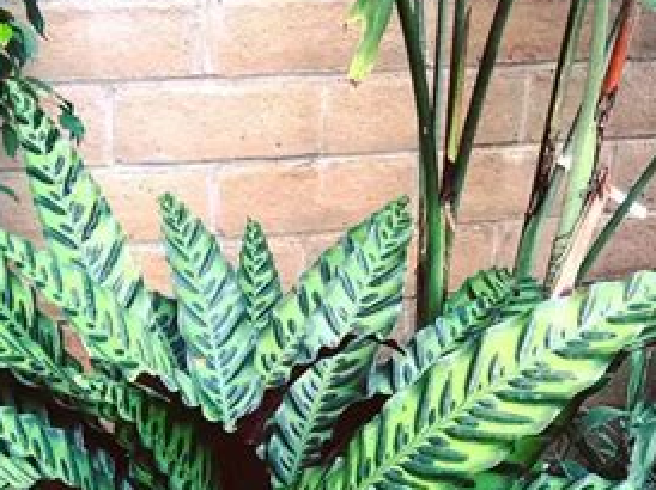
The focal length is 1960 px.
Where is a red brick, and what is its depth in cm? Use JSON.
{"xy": [216, 120], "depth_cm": 205.1}
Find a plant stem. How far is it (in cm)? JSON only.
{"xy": [420, 99], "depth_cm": 164.5}
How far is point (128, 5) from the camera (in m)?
1.974
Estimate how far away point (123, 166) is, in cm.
206.1
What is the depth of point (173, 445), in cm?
152.9
